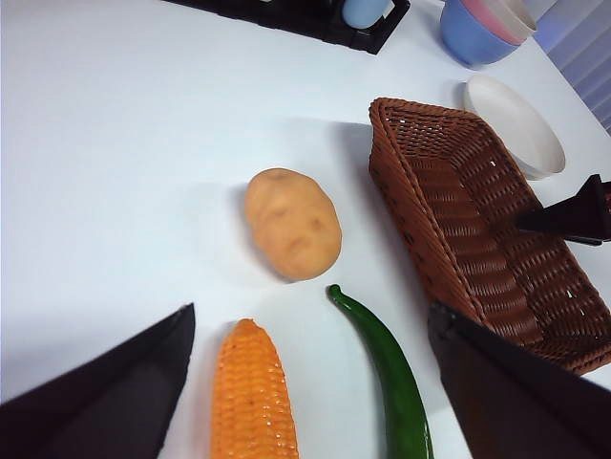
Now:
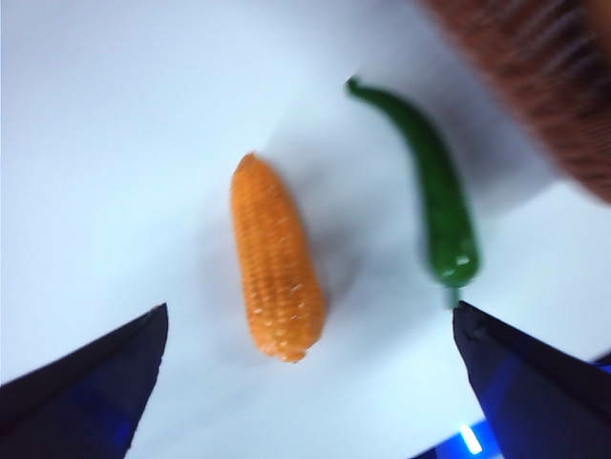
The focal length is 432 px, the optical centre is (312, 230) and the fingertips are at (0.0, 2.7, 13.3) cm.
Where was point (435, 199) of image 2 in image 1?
[402, 416]
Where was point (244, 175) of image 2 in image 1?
[242, 335]
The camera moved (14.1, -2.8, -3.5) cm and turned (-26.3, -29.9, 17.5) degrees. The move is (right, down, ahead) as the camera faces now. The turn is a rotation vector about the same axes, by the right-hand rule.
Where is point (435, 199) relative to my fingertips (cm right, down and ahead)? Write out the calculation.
Same point in image 1: (402, 416)
Lens distortion: small
With the camera's turn undone = (402, 416) rotated by (26.3, 29.9, -17.5) degrees = (713, 145)
Disparity in x = 713 − 435 = 278 px
Pixels from centre = 713 − 312 = 401 px
Depth = (focal length × move right − pixels from centre × move ahead) / disparity = (432 × 14.1 − 401 × (-3.5)) / 278 = (6091.2 − (-1403.5)) / 278 = 7494.7 / 278 = 27.0 cm
Right of the camera = (x − centre x) × depth / focal length = (435 − 312) × 27.0 / 432 = 7.7 cm
Down from the camera = (y − centre y) × depth / focal length = (199 − 230) × 27.0 / 432 = -1.9 cm
From the fingertips = (right, down, depth) − fingertips = (7.7, -1.9, 27.0) − (0.0, 2.7, 13.3) = (7.7, -4.6, 13.7) cm
Would closing now pinch that exact spot? no
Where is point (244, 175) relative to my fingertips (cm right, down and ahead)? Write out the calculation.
Same point in image 1: (242, 335)
Lens distortion: small
With the camera's turn undone = (242, 335) rotated by (26.3, 29.9, -17.5) degrees = (481, 111)
Disparity in x = 481 − 244 = 237 px
Pixels from centre = 481 − 312 = 169 px
Depth = (focal length × move right − pixels from centre × move ahead) / disparity = (432 × 14.1 − 169 × (-3.5)) / 237 = (6091.2 − (-591.5)) / 237 = 6682.7 / 237 = 28.2 cm
Right of the camera = (x − centre x) × depth / focal length = (244 − 312) × 28.2 / 432 = -4.4 cm
Down from the camera = (y − centre y) × depth / focal length = (175 − 230) × 28.2 / 432 = -3.6 cm
From the fingertips = (right, down, depth) − fingertips = (-4.4, -3.6, 28.2) − (0.0, 2.7, 13.3) = (-4.4, -6.3, 14.9) cm
Would closing now pinch that exact spot? no
